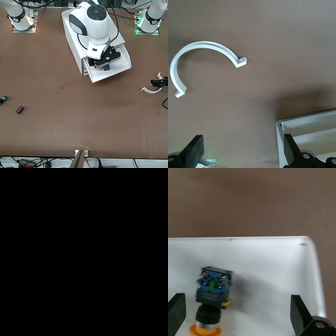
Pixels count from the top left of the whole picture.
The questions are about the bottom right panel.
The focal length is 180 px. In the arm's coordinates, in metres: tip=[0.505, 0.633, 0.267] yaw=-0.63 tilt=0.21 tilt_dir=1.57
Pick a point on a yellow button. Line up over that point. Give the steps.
Yellow button: at (209, 306)
Going straight down, the gripper lands at: (249, 281)
Gap right in the image ~ -0.046 m
Gap up in the image ~ -0.025 m
Image right, in the arm's axes = (cos(yaw), sin(yaw)) = (cos(-0.63), sin(-0.63)) = (0.808, -0.589)
Image up, in the arm's axes = (-sin(yaw), cos(yaw)) = (0.589, 0.808)
Move = gap right * image right + gap up * image up = -0.046 * (0.808, -0.589) + (-0.025) * (0.589, 0.808) = (-0.052, 0.007) m
Goal = tip + move = (0.505, 0.633) + (-0.052, 0.007) = (0.453, 0.640) m
Length of the move = sqrt((-0.052)**2 + 0.007**2) = 0.052 m
Already lined up (within 0.02 m)? 0.052 >= 0.02, so no
